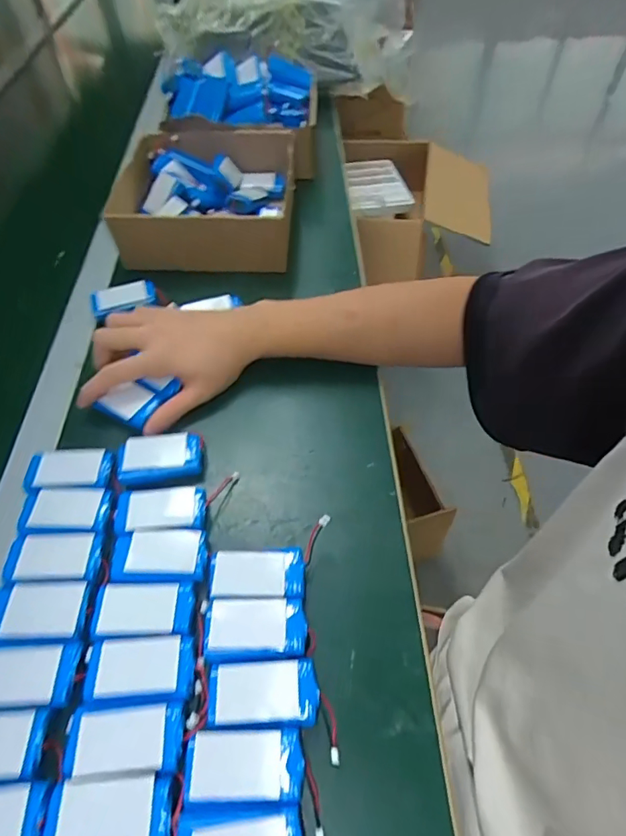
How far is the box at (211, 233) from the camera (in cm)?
60.0
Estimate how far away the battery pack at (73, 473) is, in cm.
39.2
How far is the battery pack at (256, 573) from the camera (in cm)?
33.9
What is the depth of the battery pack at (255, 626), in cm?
31.7
